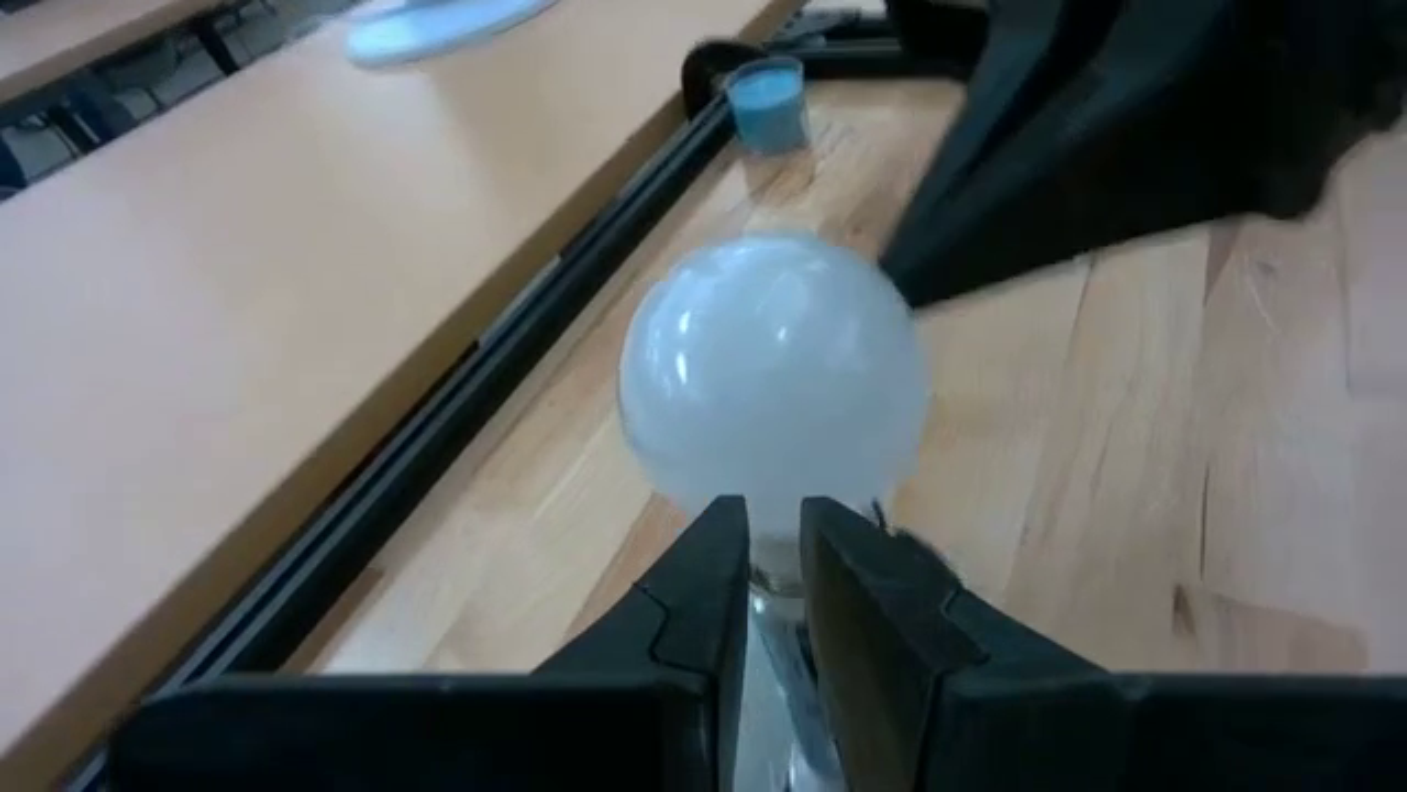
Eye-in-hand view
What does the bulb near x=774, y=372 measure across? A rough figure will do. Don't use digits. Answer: fifty-eight millimetres
